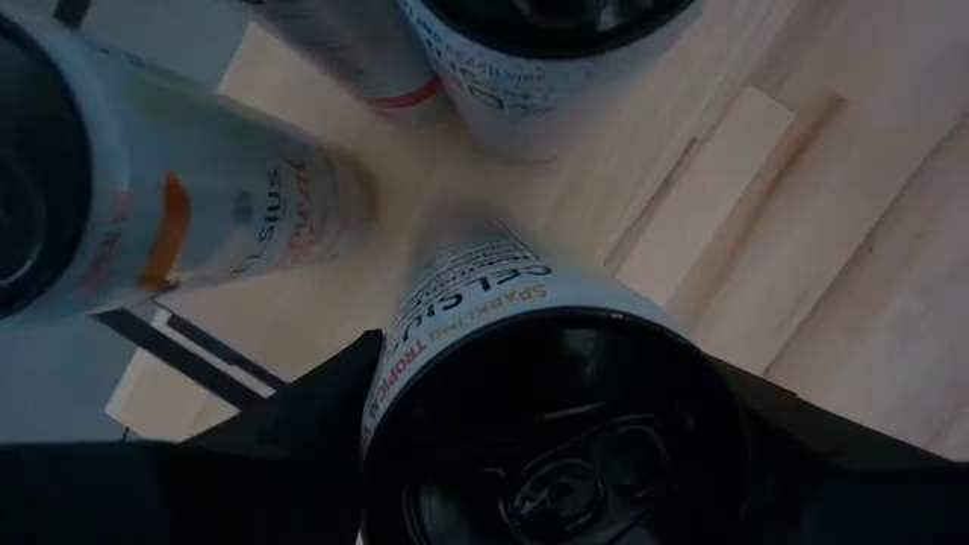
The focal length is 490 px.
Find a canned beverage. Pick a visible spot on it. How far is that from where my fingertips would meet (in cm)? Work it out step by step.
Where the fingertips would meet: at (533, 363), depth: about 11.0 cm
Canned beverage: at (553, 429), depth: about 7.1 cm
Forward = object depth - fingertip depth = 7.1 - 11.0 = -3.9 cm
Right of the fingertips: about -0.1 cm
Down from the fingertips: about 0.3 cm
Straight-line distance = sqrt(forward^2 + right^2 + down^2) = sqrt((-3.9)^2 + (-0.1)^2 + 0.3^2) = 3.9 cm
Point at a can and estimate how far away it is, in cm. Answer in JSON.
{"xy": [173, 194], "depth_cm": 9.2}
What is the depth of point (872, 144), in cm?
35.0
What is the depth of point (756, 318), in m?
0.370
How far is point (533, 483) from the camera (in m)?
0.071
